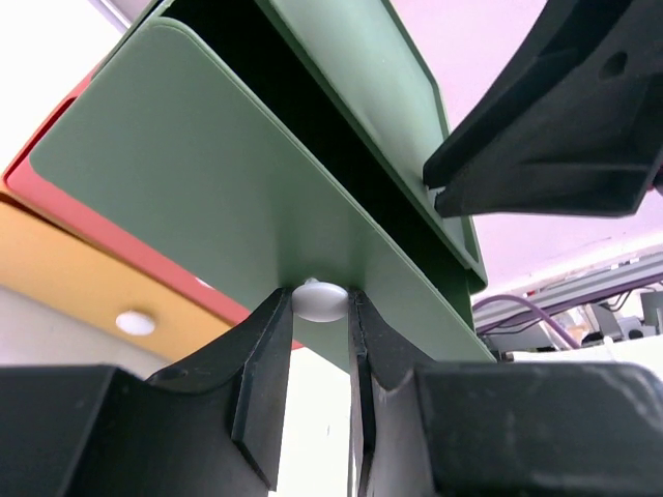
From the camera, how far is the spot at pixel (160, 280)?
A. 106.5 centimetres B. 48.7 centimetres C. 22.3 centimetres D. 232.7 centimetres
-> C
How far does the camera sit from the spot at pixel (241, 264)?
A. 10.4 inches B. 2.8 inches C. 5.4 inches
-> C
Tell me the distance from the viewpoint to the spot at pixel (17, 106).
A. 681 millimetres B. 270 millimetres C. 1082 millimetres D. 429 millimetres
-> B
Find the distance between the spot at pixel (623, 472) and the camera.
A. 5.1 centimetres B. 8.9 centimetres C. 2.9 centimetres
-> C
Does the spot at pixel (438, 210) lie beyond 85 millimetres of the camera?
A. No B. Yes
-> B
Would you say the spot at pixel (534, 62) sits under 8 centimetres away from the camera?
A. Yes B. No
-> B
